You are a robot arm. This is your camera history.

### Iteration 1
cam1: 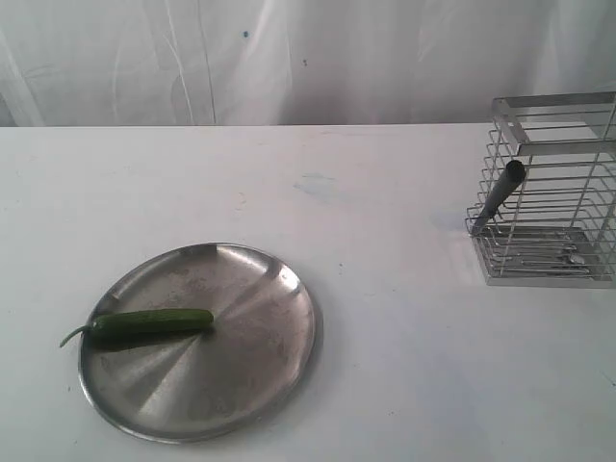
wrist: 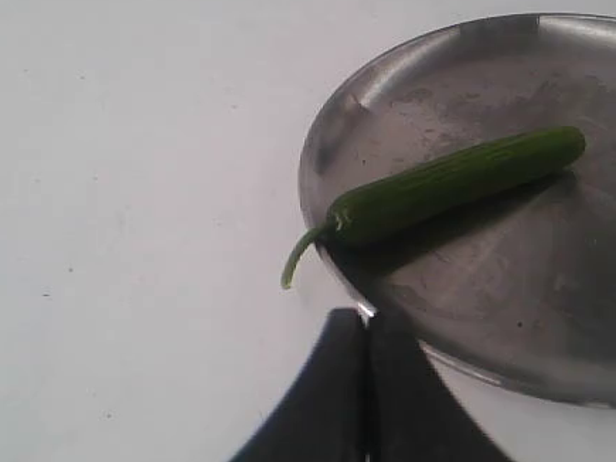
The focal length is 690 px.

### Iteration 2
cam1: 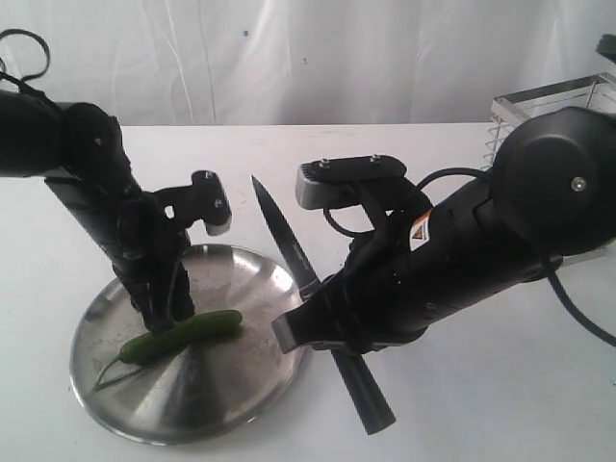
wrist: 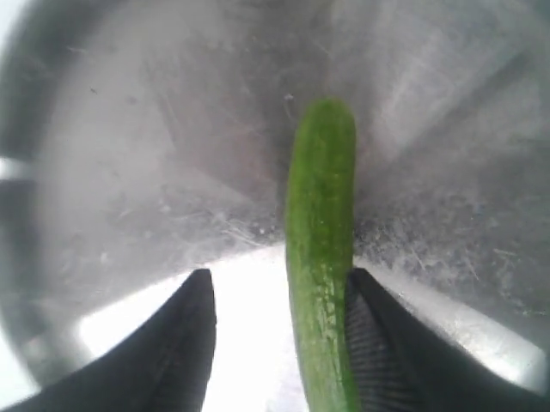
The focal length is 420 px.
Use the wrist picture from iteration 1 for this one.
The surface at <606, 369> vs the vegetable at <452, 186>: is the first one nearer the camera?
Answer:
Yes.
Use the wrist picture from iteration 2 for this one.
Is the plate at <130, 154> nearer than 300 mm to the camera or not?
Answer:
Yes.
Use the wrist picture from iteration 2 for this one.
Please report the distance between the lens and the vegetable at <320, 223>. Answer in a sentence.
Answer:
Its depth is about 132 mm.
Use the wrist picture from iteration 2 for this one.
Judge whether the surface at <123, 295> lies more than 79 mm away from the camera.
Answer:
Yes.
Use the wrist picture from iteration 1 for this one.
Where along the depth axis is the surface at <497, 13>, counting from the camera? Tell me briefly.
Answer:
449 mm, roughly.
